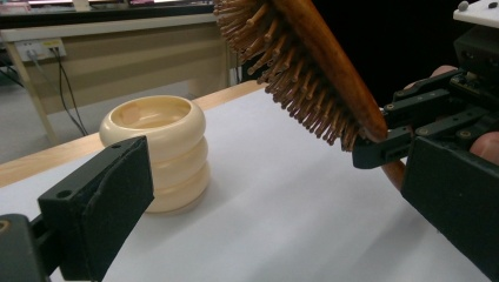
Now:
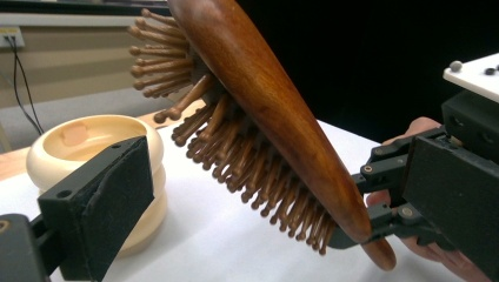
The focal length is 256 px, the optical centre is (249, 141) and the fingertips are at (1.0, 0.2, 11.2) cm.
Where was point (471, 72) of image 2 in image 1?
[477, 8]
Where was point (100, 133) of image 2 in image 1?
[150, 112]
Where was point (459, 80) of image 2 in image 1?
[465, 17]
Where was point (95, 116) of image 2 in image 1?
[147, 97]
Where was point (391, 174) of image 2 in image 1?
[412, 109]
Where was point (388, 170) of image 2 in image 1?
[409, 106]
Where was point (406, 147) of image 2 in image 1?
[425, 87]
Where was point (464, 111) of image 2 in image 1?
[472, 43]
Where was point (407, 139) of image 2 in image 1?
[427, 80]
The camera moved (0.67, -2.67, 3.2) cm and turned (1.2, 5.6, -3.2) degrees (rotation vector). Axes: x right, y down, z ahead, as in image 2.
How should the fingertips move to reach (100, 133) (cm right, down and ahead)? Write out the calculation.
Match in image 1: (150, 112)
Lens distortion: small
Without the rotation = (150, 112) rotated by (-1.2, -5.6, 3.2) degrees = (122, 110)
Parallax in y = 110 - 133 = -23 px
Pixels from centre = 110 - 141 = -31 px
Depth = (focal length × move down - pixels from centre × move ahead) / parallax = (256 × (-2.67) - (-31) × 3.2) / (-23) = (-683.52 - (-99.2)) / (-23) = -584.32 / (-23) = 25.4 cm
Right of the camera = (x - centre x) × depth / focal length = (100 - 249) × 25.4 / 256 = -14.8 cm
Down from the camera = (y - centre y) × depth / focal length = (133 - 141) × 25.4 / 256 = -0.8 cm
Offset = (right, down, depth) - fingertips = (-14.8, -0.8, 25.4) - (1.0, 0.2, 11.2) = (-15.8, -1.0, 14.2) cm
Would closing now pinch that exact spot? no
